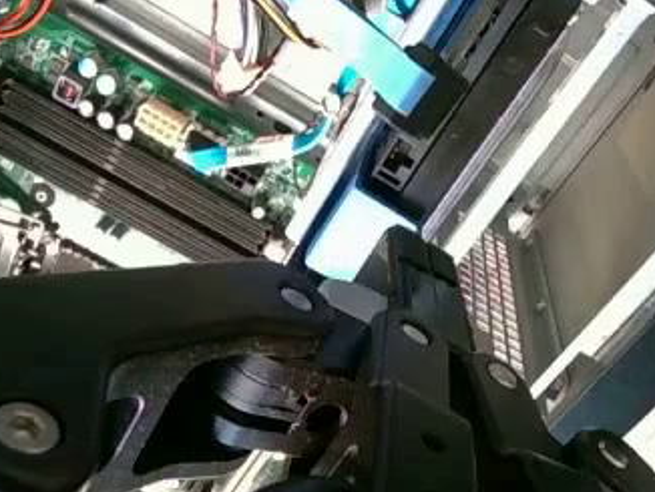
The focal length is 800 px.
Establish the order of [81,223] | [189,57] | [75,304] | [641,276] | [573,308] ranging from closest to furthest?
[75,304] → [641,276] → [573,308] → [189,57] → [81,223]

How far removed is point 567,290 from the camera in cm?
28.9

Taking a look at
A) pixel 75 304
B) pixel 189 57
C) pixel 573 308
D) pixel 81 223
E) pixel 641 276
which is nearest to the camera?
pixel 75 304

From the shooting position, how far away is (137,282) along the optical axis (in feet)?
0.333

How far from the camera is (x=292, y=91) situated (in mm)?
354

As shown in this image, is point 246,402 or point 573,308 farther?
point 573,308

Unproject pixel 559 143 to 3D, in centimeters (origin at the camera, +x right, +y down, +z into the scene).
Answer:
(10.3, -4.5, 35.4)

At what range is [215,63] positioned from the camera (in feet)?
1.162

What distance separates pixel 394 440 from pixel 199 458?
3.2cm

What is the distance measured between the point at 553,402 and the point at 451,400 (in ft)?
0.334

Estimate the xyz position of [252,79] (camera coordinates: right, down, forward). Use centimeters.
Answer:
(-3.1, -6.9, 34.2)

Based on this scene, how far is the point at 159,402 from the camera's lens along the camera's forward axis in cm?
10.0

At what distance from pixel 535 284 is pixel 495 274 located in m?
0.017

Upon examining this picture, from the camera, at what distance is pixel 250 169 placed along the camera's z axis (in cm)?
36.1

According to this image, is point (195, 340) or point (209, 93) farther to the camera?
point (209, 93)

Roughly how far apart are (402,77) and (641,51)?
23.0 centimetres

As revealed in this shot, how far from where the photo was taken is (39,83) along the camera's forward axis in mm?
356

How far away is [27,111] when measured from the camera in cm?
35.7

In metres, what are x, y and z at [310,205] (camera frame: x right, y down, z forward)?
(-0.005, -0.011, 0.221)

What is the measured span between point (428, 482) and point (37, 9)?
0.320 metres

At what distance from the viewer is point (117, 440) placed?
9.6 centimetres

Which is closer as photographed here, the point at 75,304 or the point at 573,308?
the point at 75,304

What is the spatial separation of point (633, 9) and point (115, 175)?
25.1 centimetres
